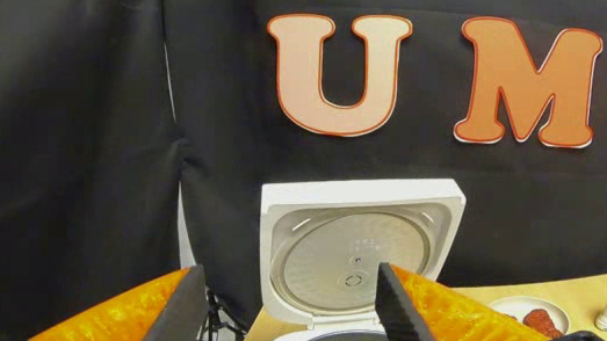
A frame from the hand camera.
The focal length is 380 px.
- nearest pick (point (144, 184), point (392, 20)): Point (392, 20)
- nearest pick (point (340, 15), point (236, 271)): Point (340, 15)
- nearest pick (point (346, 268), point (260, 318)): Point (346, 268)
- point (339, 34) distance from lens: 0.747 m
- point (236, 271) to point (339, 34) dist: 0.819 m
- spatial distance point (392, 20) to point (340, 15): 0.115 m
